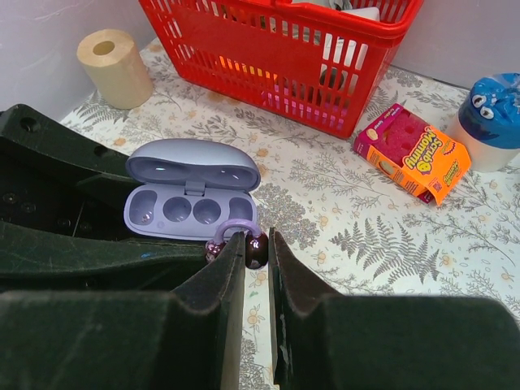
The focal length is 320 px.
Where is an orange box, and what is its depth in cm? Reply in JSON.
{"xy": [435, 162], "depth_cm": 48.7}
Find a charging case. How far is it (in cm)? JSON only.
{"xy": [199, 182], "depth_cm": 15.9}
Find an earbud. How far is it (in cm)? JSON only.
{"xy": [257, 241], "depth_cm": 14.3}
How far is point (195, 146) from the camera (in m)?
0.146
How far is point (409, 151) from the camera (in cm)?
50.2
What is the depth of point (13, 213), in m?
0.141
